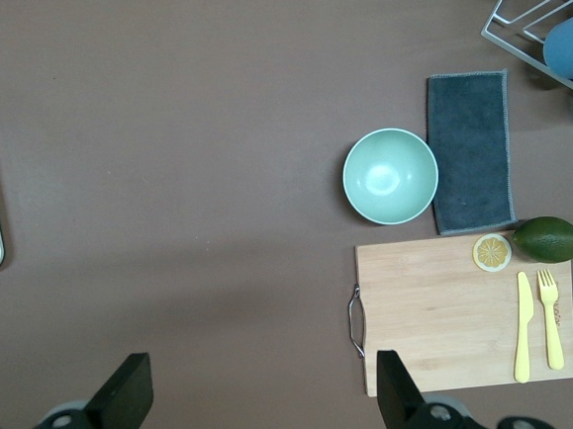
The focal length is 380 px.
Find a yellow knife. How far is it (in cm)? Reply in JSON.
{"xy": [524, 326], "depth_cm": 58.3}
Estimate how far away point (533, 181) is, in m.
0.59
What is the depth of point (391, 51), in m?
0.57
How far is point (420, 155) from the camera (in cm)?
54.3
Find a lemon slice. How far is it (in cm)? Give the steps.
Location: (492, 252)
Edge pixels: (472, 252), (511, 252)
Span in the image = 511 − 472 = 39 px
Real span ≈ 5.9 cm
Depth = focal length × real span / span in the image = 380 × 5.9 / 39 = 57.5 cm
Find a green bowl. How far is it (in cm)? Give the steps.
Location: (391, 175)
Edge pixels: (342, 176), (438, 176)
Span in the image = 438 − 342 = 96 px
Real span ≈ 13.3 cm
Depth = focal length × real span / span in the image = 380 × 13.3 / 96 = 52.6 cm
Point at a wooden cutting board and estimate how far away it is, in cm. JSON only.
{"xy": [435, 305], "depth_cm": 57.9}
